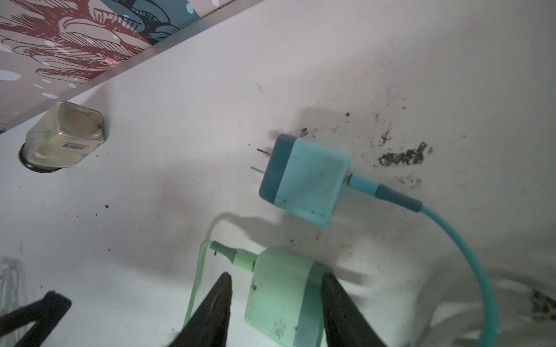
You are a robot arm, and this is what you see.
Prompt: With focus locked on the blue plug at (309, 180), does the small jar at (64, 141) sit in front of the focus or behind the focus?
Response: behind the focus

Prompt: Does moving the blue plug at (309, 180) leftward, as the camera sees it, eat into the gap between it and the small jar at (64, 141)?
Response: yes

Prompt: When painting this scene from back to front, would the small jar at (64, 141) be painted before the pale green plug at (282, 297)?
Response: yes

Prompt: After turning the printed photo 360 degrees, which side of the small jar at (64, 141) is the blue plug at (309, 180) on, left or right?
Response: right

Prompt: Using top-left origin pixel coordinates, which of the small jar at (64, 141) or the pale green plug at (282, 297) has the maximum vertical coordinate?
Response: the pale green plug

